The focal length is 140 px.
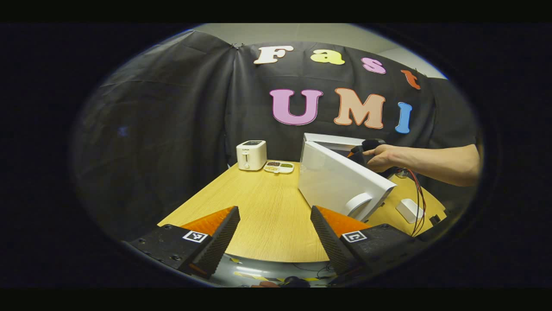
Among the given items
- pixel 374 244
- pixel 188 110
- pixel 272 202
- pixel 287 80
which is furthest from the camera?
pixel 287 80

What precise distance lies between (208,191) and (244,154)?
26.9 centimetres

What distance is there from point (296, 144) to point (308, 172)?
0.422 m

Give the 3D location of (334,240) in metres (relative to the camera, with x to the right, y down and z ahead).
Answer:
(0.041, 0.065, 0.074)

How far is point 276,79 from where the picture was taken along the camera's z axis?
708mm

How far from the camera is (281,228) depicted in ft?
1.108

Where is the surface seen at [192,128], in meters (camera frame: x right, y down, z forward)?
(-0.438, -0.178, 0.621)

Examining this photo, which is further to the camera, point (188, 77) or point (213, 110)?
point (213, 110)

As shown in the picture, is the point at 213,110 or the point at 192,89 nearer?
the point at 192,89

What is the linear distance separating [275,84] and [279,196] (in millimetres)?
702

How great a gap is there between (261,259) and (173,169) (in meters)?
0.612

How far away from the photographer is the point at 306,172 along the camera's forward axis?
0.464m

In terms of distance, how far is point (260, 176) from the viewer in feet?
2.194

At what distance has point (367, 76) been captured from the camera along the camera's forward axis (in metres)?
0.572

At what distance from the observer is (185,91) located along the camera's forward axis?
0.493 m

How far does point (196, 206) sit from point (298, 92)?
0.811 metres

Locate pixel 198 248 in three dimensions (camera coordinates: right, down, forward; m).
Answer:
(-0.045, 0.059, 0.054)

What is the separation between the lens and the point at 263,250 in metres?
0.258

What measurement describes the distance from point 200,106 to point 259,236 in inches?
28.75

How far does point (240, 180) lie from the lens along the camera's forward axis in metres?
0.610

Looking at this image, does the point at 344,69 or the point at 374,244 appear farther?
the point at 344,69

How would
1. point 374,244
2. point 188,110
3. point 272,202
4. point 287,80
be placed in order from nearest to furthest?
1. point 374,244
2. point 272,202
3. point 188,110
4. point 287,80

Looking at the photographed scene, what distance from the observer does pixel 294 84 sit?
2.295 ft
